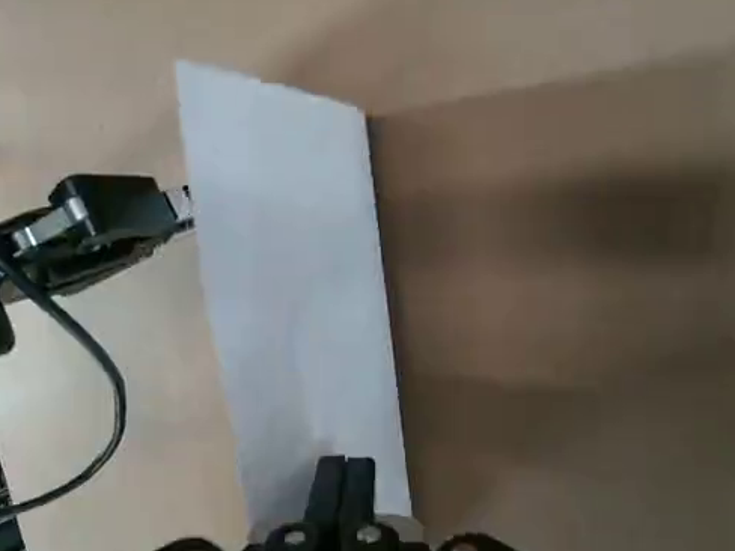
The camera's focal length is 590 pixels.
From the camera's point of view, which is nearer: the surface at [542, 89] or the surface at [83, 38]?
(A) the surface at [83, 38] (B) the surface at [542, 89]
(B) the surface at [542, 89]
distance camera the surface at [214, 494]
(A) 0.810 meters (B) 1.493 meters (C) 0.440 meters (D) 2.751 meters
(C) 0.440 meters
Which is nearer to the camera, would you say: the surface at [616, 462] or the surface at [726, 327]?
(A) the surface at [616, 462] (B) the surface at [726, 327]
(B) the surface at [726, 327]
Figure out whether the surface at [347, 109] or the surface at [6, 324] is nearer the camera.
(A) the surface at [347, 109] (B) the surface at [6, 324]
(A) the surface at [347, 109]
